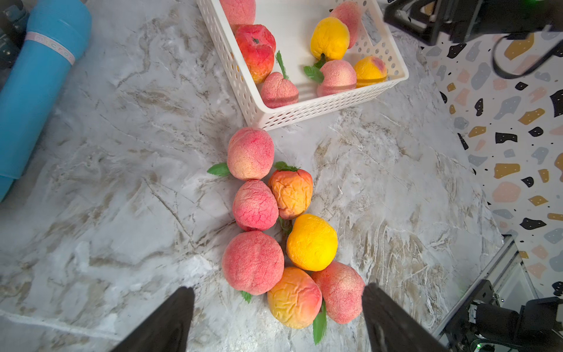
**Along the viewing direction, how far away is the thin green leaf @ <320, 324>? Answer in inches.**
I'd estimate 10.0 inches.

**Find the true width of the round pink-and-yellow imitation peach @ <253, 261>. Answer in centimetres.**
I'd say 6.9 centimetres.

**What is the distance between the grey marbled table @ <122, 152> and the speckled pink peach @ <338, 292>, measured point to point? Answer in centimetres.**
Just about 31.2 centimetres.

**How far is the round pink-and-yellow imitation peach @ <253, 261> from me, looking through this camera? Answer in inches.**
8.5 inches.

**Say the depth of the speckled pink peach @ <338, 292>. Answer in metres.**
Its depth is about 0.245 metres.

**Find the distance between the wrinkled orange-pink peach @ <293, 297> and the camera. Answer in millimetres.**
That's 230 millimetres.

